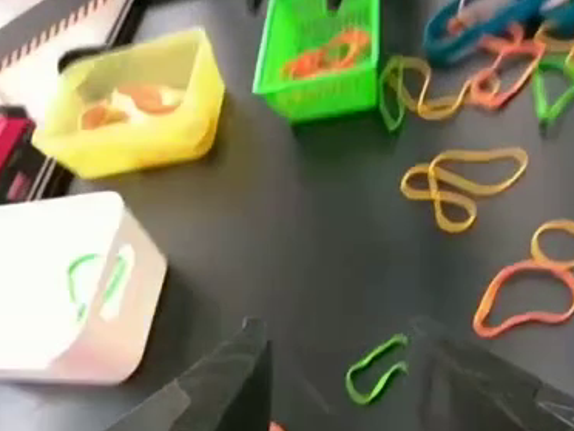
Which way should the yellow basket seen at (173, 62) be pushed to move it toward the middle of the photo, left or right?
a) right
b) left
a

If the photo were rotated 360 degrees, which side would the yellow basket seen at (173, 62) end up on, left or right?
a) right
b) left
b

